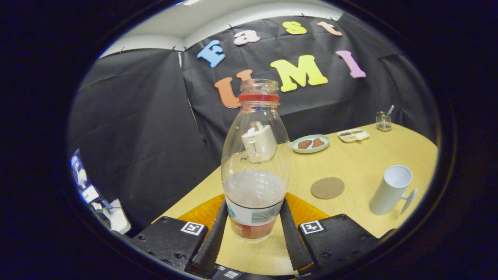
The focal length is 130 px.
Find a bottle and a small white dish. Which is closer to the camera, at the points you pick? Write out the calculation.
Bottle: pixel (256, 154), depth ≈ 8.6 cm
Small white dish: pixel (310, 150), depth ≈ 48.1 cm
Compare the depths: 8.6 < 48.1
Closer: bottle
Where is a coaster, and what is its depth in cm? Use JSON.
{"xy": [327, 188], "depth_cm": 27.2}
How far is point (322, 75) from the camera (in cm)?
63.3
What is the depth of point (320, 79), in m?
0.651
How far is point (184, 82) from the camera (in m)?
0.846
